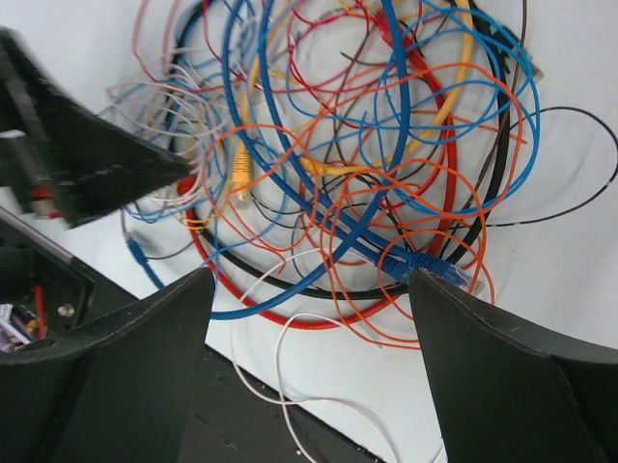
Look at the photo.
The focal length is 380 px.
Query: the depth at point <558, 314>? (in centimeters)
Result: 22.5 centimeters, roughly.
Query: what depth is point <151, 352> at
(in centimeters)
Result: Point <151, 352> sits about 9.2 centimeters away.
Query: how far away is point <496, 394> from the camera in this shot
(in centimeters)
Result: 7.8 centimeters, roughly.
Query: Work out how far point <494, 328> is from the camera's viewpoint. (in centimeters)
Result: Around 8.5 centimeters.
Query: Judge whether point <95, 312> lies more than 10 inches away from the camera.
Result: yes
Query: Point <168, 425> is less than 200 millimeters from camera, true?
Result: yes
